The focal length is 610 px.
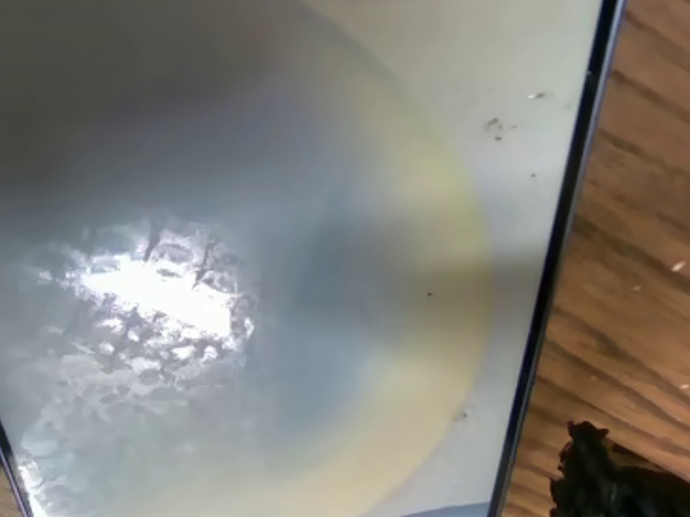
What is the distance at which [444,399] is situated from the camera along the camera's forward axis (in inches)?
3.85

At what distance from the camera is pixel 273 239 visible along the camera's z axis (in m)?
0.075

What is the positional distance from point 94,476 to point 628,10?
9.8cm

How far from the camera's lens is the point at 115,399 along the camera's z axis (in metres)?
0.085

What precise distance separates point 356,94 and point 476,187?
2.0 centimetres

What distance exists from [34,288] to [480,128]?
0.058 meters

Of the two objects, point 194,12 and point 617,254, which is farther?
point 617,254

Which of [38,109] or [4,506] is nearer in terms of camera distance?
[38,109]

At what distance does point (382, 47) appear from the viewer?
0.214 ft

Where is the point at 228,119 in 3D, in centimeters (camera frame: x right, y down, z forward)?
(-1.3, -1.5, 6.6)

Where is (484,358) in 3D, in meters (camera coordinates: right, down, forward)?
(0.021, 0.015, 0.095)

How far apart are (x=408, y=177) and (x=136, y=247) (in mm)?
34

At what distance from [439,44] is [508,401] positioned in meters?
0.061

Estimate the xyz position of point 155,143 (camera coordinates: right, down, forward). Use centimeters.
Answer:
(-2.1, -1.3, 6.6)

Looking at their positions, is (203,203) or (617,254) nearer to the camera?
(203,203)

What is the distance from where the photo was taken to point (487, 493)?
0.115m

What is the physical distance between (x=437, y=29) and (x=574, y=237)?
4.0 centimetres

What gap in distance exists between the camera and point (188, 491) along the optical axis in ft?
0.321

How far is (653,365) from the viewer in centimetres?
10.7

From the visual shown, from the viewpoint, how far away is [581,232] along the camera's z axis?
0.090m

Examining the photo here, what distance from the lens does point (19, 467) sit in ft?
0.302
